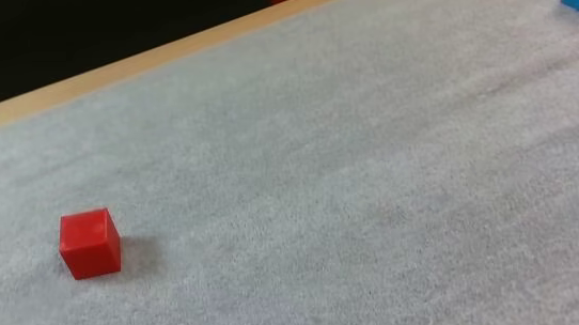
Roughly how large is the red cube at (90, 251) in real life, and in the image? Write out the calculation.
True size ≈ 5.1 cm
Opposite edges: (83, 213), (96, 275)
Size in the image = √((96 - 83)² + (275 - 213)²) = 63 px
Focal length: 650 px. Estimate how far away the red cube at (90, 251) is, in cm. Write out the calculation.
Distance = focal length · true size / size in the image = 650 · 5.1 / 63 = 52.6 cm
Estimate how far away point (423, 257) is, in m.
0.50
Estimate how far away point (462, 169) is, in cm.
55.7
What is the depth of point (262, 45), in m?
0.70
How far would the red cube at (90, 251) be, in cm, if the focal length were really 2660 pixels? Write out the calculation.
Distance = focal length · true size / size in the image = 2660 · 5.1 / 63 = 215.3 cm
